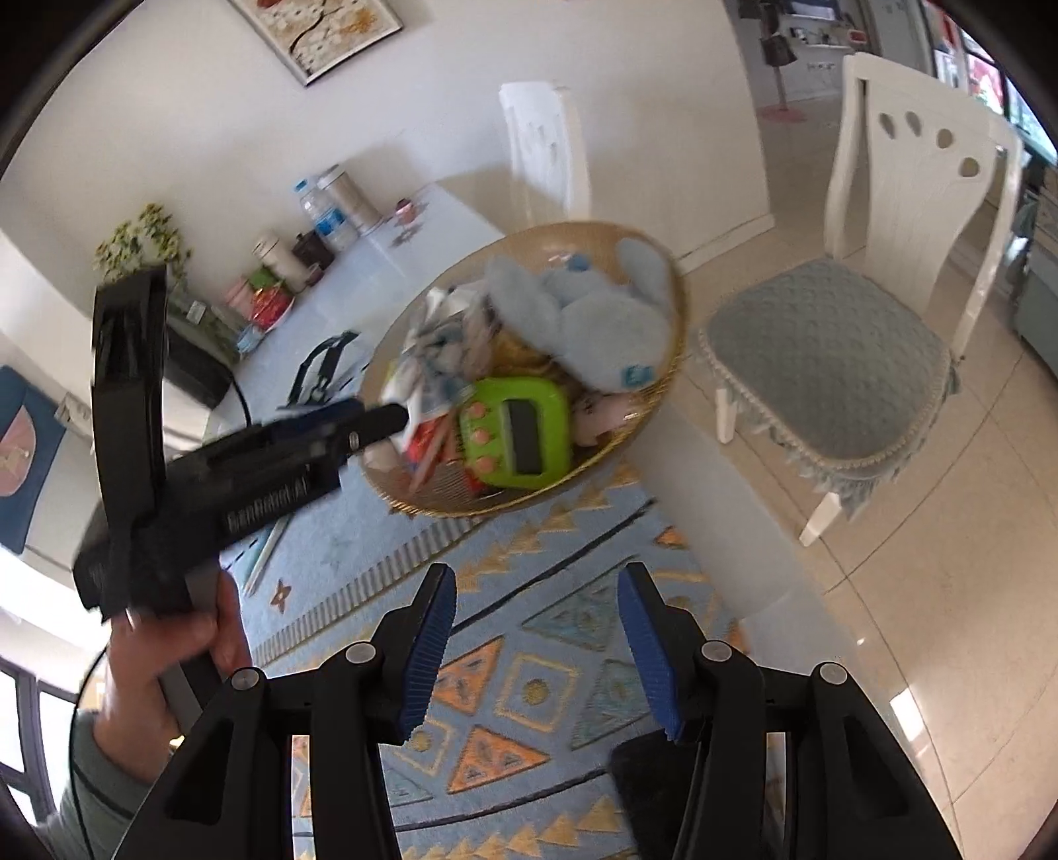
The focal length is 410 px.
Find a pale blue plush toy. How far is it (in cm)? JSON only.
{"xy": [611, 335], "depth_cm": 20.2}
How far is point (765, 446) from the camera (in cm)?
93.3
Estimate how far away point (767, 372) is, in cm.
57.6
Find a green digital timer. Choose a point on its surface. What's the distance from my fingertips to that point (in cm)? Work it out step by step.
Where the fingertips would meet: pixel (537, 581), depth ~ 12.9 cm
Green digital timer: pixel (516, 419), depth ~ 23.9 cm
Ahead = object depth - fingertip depth = 23.9 - 12.9 = 11.0 cm
Right of the fingertips ~ -1.1 cm
Down from the fingertips ~ -6.5 cm
Straight-line distance = sqrt(ahead**2 + right**2 + down**2) = sqrt(11.0**2 + (-1.1)**2 + (-6.5)**2) = 12.8 cm
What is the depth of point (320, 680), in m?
0.065
